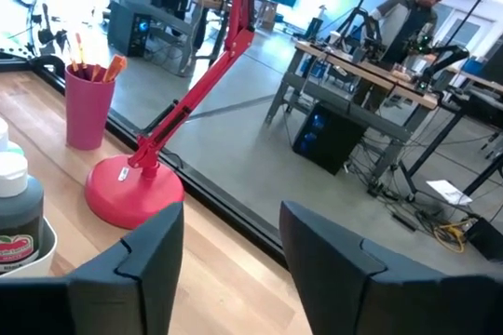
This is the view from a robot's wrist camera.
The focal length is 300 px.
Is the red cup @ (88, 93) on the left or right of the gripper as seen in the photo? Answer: left
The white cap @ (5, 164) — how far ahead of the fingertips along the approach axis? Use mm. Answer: 103 mm
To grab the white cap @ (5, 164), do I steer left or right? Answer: left
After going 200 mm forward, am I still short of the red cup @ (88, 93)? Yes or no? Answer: yes
